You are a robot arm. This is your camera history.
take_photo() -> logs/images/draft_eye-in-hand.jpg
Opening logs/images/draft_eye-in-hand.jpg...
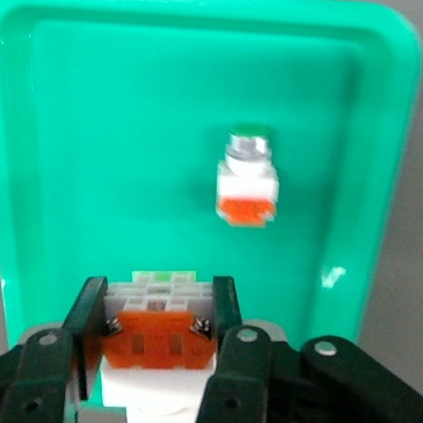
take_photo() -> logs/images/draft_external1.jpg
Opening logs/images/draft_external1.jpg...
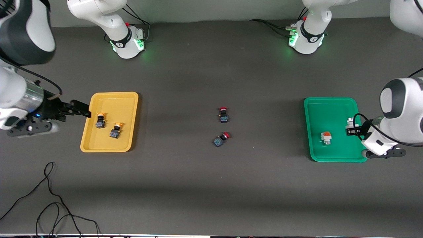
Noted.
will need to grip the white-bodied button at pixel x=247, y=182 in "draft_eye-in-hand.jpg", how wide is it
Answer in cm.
3.8
